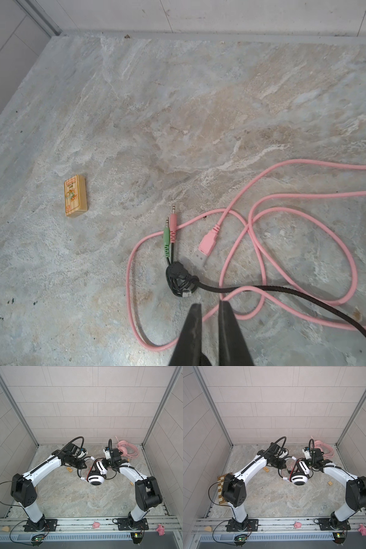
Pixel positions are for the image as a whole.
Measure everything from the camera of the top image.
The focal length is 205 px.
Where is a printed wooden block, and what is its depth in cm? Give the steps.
Location: (75, 196)
Edge pixels: (75, 175), (76, 215)
Apparent size = √((76 − 75)² + (215 − 175)²) = 40 px
Real size ≈ 6.3 cm
Distance from the camera = focal length × real size ÷ apparent size = 205 × 6.3 ÷ 40 = 32.3 cm
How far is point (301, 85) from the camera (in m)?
0.278
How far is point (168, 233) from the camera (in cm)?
25.7
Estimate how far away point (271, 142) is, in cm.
26.6
